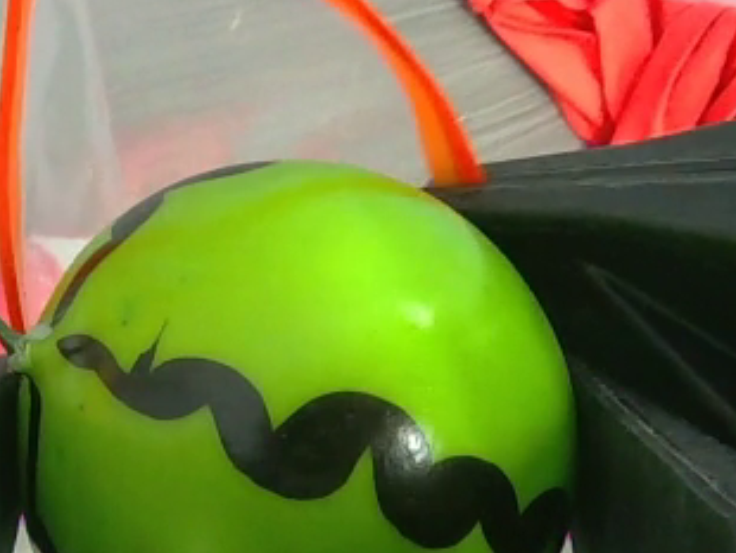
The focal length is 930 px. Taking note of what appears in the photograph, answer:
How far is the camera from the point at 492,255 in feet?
0.422

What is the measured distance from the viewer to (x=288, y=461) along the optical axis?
0.337 ft

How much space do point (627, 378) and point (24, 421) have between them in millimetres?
91

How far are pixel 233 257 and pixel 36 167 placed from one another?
0.315 metres

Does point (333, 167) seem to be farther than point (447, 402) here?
Yes

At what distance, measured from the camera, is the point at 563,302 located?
0.152m

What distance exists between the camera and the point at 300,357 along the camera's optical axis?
106mm

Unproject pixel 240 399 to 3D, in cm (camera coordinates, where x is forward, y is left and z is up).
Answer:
(10.4, 1.4, -1.4)

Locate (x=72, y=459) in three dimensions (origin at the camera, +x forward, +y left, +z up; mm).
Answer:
(110, 36, -22)

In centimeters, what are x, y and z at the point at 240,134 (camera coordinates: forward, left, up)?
(47.5, 6.6, 7.3)

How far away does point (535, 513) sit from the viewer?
116 millimetres

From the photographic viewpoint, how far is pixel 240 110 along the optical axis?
1.566 ft

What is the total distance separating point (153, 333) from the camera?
10.9 centimetres

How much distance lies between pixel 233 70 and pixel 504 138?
0.700ft

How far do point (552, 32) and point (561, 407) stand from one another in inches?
21.99

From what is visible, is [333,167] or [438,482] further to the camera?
[333,167]

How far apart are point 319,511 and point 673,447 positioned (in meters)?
0.041

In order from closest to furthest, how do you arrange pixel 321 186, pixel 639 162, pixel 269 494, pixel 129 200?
pixel 269 494 < pixel 321 186 < pixel 639 162 < pixel 129 200

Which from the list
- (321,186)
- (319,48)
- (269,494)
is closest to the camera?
(269,494)

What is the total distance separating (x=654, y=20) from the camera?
694mm

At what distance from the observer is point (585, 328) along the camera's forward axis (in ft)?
0.497
